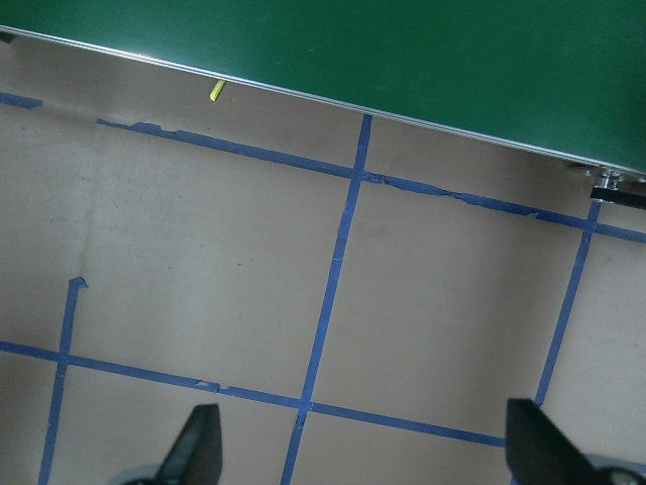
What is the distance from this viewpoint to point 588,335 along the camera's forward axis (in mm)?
484

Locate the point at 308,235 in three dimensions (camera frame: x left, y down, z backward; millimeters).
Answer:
(19, -6, -461)

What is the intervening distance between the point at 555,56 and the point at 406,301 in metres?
0.255

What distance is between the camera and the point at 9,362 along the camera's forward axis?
1.547 feet

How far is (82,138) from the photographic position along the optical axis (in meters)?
0.443

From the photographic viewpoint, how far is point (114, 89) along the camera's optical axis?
43.7cm

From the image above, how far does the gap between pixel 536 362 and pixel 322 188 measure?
0.286 metres

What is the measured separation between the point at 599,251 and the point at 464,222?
0.464 ft

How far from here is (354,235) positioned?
46.3 centimetres

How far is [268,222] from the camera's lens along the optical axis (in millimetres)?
459

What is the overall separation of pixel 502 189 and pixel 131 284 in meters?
0.379

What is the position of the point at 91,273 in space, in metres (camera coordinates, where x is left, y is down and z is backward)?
(0.233, 0.031, -0.461)

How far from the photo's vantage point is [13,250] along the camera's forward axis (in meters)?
0.456

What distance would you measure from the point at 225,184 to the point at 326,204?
100mm

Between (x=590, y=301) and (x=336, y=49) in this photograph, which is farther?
(x=590, y=301)

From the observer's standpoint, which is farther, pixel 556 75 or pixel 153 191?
pixel 153 191

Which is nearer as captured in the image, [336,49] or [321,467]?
[336,49]

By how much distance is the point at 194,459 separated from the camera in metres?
0.118

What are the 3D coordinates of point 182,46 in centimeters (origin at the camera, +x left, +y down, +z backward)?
(11.4, -15.3, -36.7)

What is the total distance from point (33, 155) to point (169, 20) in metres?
0.197

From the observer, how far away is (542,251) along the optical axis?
0.470 m
